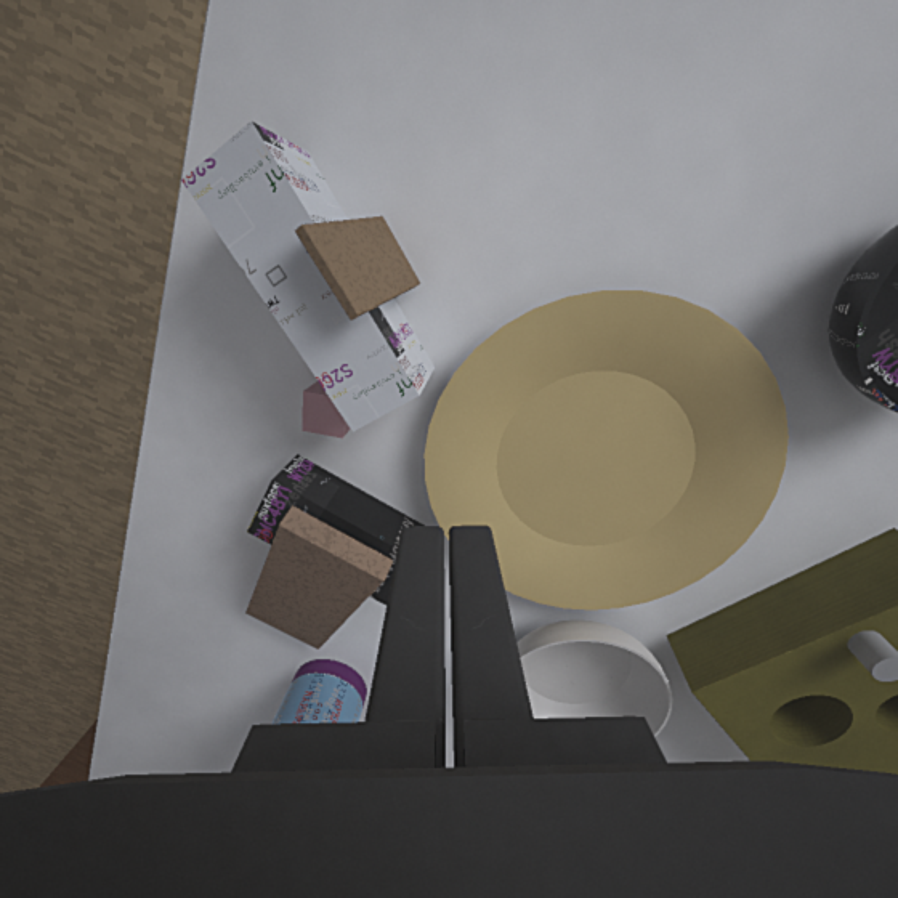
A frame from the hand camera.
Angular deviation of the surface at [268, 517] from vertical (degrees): 90
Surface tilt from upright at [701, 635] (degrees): 0
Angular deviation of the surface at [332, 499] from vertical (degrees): 0
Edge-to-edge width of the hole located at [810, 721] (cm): 5
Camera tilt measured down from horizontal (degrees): 66
